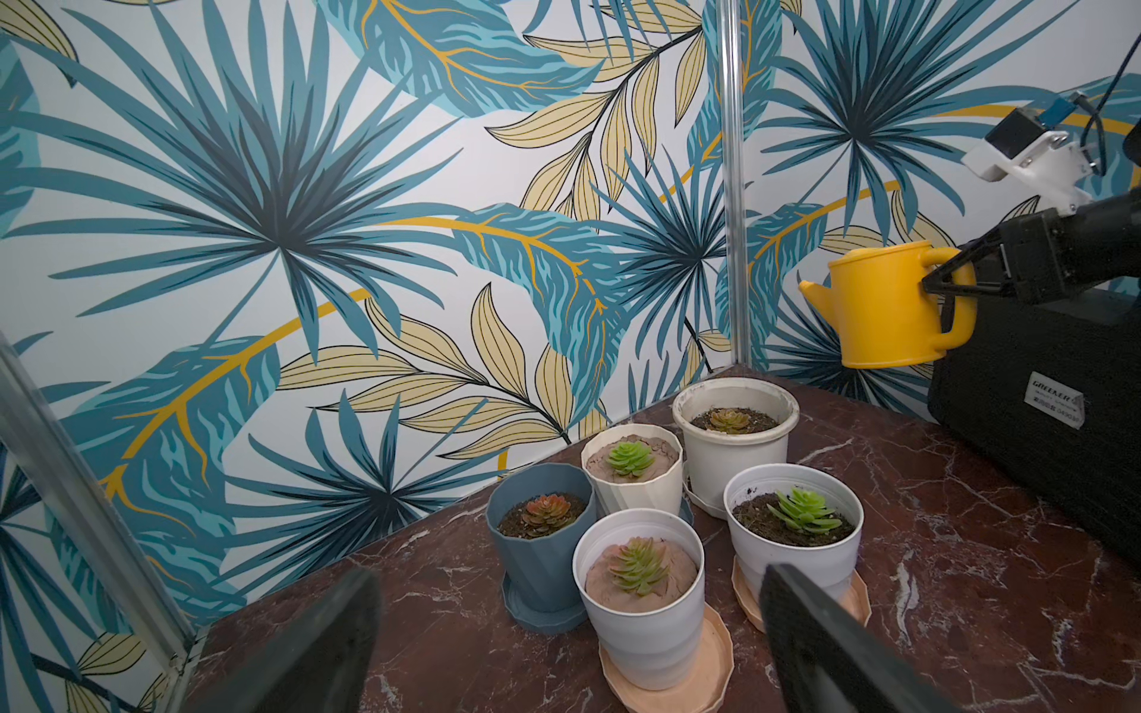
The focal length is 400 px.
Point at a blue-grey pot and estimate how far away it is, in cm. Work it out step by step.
Position in the image: (536, 560)
Edge pixels: (498, 552), (593, 524)
Size in pixels = √((593 − 498)² + (552 − 524)²) = 99 px
Actual size ≈ 11.1 cm
Distance = focal length × actual size / size in pixels = 400 × 11.1 / 99 = 44.8 cm
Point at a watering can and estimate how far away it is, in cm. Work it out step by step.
Position in the image: (877, 305)
Edge pixels: (881, 248), (898, 366)
Size in pixels = √((898 − 881)² + (366 − 248)²) = 119 px
Actual size ≈ 11.9 cm
Distance = focal length × actual size / size in pixels = 400 × 11.9 / 119 = 40.0 cm
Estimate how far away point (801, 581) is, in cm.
8.4
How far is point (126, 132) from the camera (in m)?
0.470
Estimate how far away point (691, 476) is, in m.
0.600
